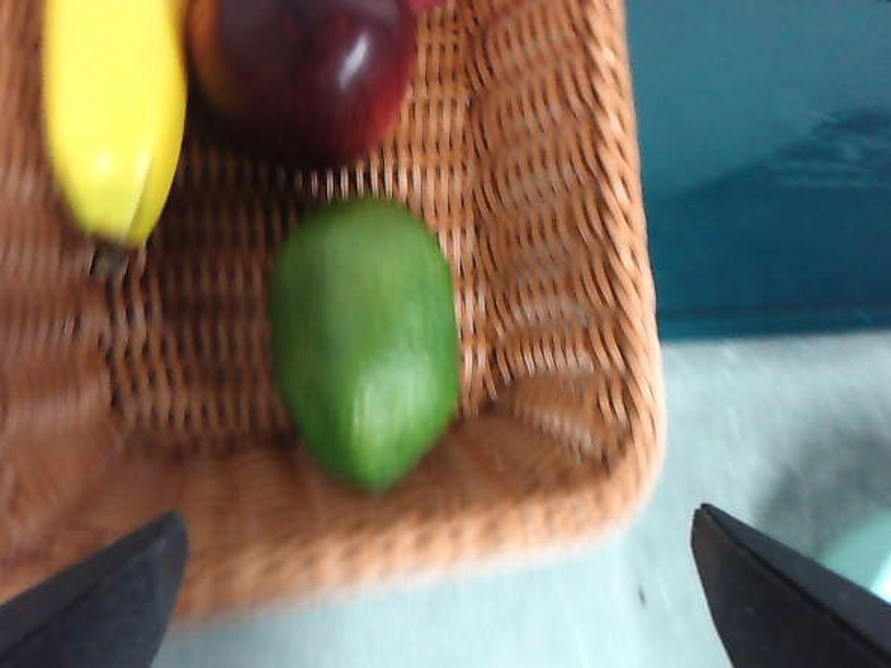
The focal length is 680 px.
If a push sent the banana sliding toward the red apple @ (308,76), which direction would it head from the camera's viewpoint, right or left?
Right
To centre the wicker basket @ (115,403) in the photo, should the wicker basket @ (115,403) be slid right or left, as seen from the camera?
Right
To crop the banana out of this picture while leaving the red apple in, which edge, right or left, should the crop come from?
Left
